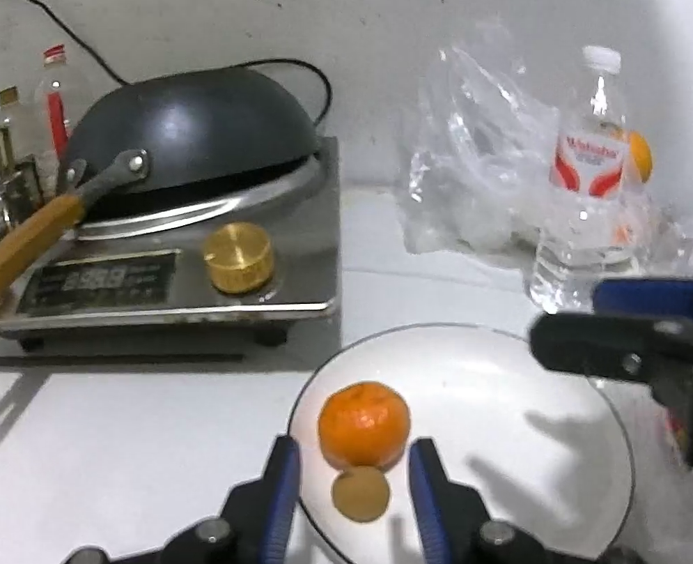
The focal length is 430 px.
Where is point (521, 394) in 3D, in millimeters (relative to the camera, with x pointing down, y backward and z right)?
(66, -239, 107)

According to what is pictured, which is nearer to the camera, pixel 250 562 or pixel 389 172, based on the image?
pixel 250 562

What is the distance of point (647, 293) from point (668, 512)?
0.469 ft

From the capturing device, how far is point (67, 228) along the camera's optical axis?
0.271 meters

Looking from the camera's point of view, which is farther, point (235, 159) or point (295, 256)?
point (235, 159)

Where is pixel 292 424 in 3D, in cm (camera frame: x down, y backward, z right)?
(6.8, -19.6, -2.6)

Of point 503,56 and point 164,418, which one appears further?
point 503,56

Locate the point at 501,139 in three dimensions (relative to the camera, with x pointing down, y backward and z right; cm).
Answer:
(-13.2, -35.2, 13.7)

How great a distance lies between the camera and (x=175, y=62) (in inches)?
21.86

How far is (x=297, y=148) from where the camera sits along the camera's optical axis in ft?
1.356

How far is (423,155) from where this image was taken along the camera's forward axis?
395 millimetres

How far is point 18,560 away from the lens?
0.140 metres

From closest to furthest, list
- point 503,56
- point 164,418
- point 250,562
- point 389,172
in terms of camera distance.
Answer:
point 250,562 → point 164,418 → point 503,56 → point 389,172

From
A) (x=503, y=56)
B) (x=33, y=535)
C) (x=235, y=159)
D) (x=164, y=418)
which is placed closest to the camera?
(x=33, y=535)

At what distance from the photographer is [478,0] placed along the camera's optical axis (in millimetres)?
504

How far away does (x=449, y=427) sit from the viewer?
224 millimetres

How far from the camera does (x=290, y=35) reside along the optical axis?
54.3 centimetres

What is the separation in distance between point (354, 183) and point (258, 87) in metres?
0.271

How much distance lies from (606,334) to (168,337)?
10.82 inches

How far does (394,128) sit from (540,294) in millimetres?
370

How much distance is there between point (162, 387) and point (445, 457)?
0.619ft

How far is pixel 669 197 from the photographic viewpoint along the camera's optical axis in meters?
0.618

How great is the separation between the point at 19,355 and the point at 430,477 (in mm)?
364
